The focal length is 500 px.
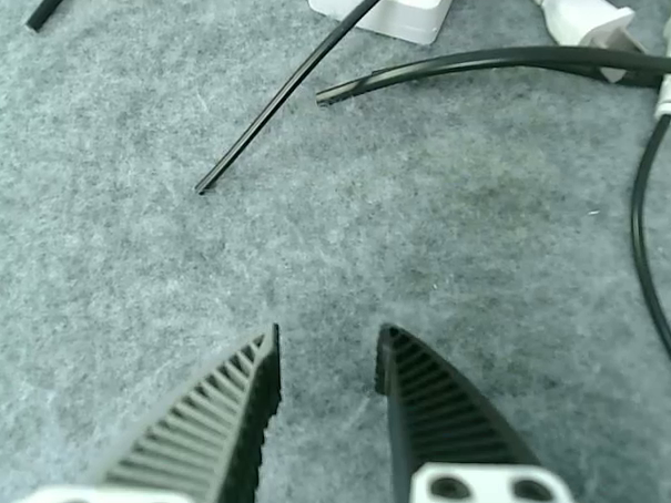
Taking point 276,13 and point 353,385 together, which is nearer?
point 353,385

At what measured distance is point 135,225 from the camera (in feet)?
0.564

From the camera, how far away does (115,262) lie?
0.554ft

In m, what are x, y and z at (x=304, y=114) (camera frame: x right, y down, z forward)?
(-0.011, -0.048, 0.176)

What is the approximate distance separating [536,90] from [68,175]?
0.166 m

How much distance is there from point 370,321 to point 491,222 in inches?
1.94

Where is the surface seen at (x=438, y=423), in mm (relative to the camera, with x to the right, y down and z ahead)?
(18, 31, 90)

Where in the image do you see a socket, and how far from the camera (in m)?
(388, 4), 0.171 m

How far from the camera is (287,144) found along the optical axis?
174 mm

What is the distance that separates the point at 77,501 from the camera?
2.82 inches

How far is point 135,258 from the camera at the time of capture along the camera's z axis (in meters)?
0.168

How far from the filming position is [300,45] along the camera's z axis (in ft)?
0.608

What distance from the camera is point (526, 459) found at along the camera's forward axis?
0.082 metres

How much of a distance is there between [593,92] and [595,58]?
1.9 cm

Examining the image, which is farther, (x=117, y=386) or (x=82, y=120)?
(x=82, y=120)

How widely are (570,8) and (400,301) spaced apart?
0.356ft

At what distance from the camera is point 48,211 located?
0.178m

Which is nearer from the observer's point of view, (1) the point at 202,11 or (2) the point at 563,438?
(2) the point at 563,438
